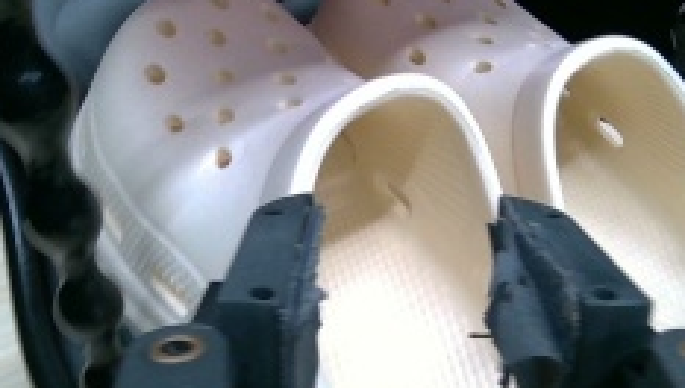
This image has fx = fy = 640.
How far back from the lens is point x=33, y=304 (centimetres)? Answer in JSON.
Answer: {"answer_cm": 21.1}
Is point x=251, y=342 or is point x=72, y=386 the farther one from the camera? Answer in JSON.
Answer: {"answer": "point x=72, y=386"}
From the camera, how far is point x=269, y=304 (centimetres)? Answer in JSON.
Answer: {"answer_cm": 7.6}
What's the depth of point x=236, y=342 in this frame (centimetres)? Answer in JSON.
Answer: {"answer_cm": 7.7}
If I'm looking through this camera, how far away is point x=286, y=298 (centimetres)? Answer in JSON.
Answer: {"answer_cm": 7.7}
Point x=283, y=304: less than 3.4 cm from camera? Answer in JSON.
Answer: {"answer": false}
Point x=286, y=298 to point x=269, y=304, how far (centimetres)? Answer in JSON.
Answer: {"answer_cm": 0.3}
